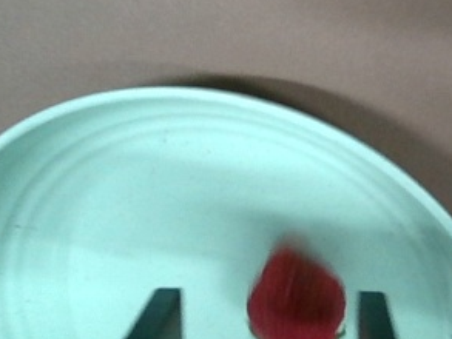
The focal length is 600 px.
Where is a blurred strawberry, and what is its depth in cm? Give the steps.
Pixel: (298, 305)
Opposite edges: (253, 285), (340, 332)
Apparent size = √((340 - 253)² + (332 - 285)²) = 99 px
Actual size ≈ 2.7 cm
Distance from the camera = focal length × actual size / apparent size = 600 × 2.7 / 99 = 16.4 cm
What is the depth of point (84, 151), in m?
0.189
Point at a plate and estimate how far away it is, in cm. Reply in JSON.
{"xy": [70, 205], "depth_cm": 20.2}
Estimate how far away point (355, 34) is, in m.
0.173
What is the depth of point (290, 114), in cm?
15.9
